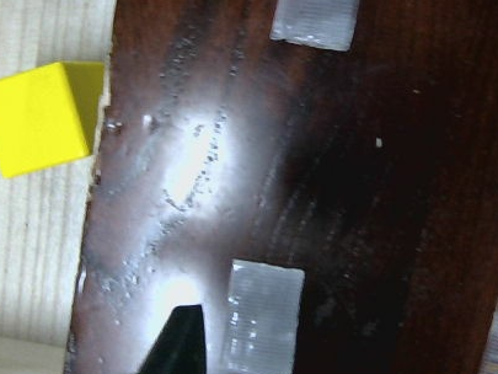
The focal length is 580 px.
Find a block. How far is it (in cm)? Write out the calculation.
Pixel: (39, 113)
Opposite edges: (36, 69), (63, 162)
Size in the image = √((63 - 36)² + (162 - 69)²) = 97 px
Actual size ≈ 4.7 cm
Distance = focal length · actual size / size in the image = 580 · 4.7 / 97 = 28.1 cm
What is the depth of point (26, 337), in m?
0.353
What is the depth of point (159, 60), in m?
0.246
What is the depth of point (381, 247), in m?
0.259
